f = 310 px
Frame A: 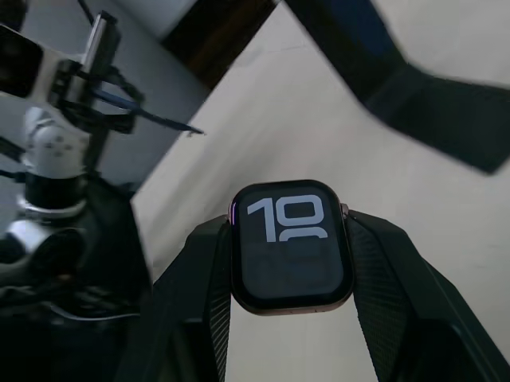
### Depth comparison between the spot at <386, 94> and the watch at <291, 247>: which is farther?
My answer is the spot at <386, 94>.

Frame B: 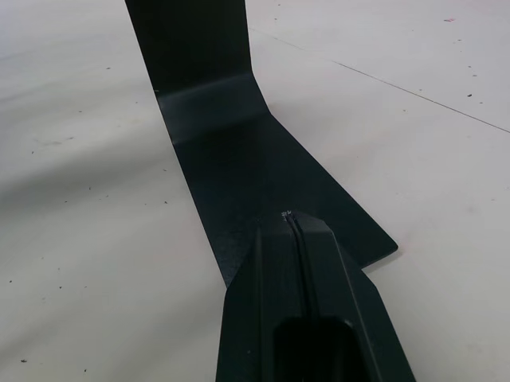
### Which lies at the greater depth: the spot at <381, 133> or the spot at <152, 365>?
The more distant is the spot at <381, 133>.

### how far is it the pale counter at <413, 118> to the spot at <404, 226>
Estimated: 3.0 inches.

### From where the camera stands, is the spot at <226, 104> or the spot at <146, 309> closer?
The spot at <146, 309>.

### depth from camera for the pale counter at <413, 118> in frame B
Looks like 6.4 inches.

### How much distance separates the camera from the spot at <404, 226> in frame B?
About 4.5 inches from the camera.

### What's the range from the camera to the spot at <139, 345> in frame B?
That's 3.5 inches.

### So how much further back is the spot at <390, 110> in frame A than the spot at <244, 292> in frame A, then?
7.0 inches.

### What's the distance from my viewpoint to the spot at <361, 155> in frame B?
Estimated at 5.7 inches.

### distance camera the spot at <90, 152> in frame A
I'd say 12.2 inches.

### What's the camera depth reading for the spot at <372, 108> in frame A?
Its depth is about 10.6 inches.

